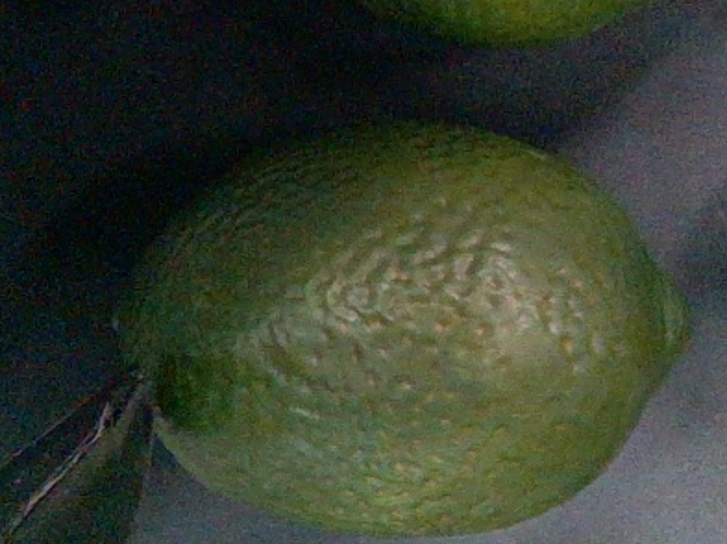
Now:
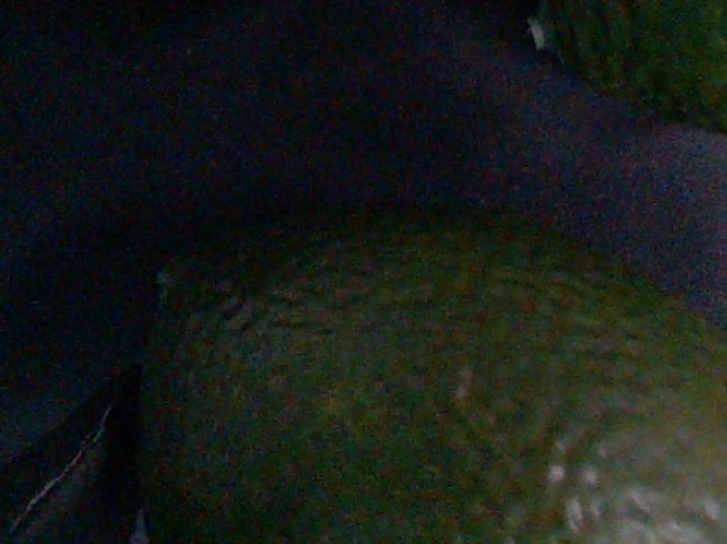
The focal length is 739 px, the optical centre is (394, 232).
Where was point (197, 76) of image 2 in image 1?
[117, 30]
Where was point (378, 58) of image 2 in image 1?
[248, 11]
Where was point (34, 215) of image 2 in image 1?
out of view
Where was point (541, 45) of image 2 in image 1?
out of view
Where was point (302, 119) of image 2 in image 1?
[194, 59]
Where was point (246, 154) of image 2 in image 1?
[154, 86]
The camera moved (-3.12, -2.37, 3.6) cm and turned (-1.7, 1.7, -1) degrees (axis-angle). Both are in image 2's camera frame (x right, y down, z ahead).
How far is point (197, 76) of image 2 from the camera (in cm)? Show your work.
Same point in image 1: (117, 30)
Lens distortion: small
Corrected for the turn = (117, 30) rotated by (1.7, -1.7, 1) degrees = (93, -1)
Parallax in x = 93 − 197 = -104 px
Pixels from centre = 93 − 394 = -301 px
Depth = (focal length × move right − pixels from centre × move ahead) / parallax = (739 × (-3.12) − (-301) × 3.6) / (-104) = (-2305.68 − (-1083.6)) / (-104) = -1222.08 / (-104) = 11.8 cm
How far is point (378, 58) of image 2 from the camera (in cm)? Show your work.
Same point in image 1: (248, 11)
Lens distortion: small
Corrected for the turn = (248, 11) rotated by (1.7, -1.7, 1) degrees = (228, -17)
Parallax in x = 228 − 378 = -150 px
Pixels from centre = 228 − 394 = -166 px
Depth = (focal length × move right − pixels from centre × move ahead) / parallax = (739 × (-3.12) − (-166) × 3.6) / (-150) = (-2305.68 − (-597.6)) / (-150) = -1708.08 / (-150) = 11.4 cm
